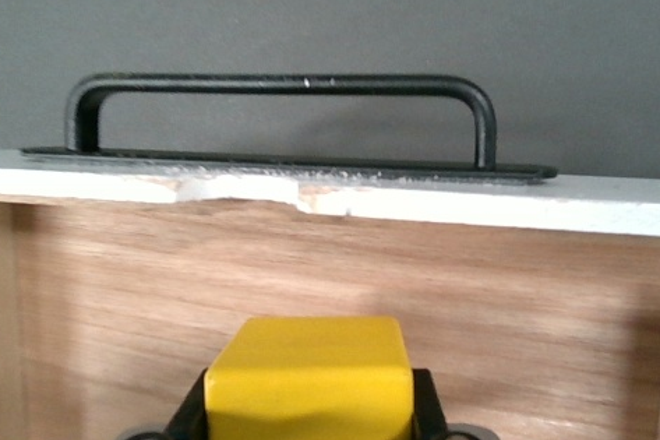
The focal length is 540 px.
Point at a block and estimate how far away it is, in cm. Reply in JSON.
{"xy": [310, 396], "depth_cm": 12.9}
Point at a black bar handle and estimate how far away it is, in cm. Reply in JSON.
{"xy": [87, 98], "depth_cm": 20.3}
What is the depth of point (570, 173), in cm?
31.5
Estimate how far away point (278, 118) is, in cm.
34.4
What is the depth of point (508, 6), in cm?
30.4
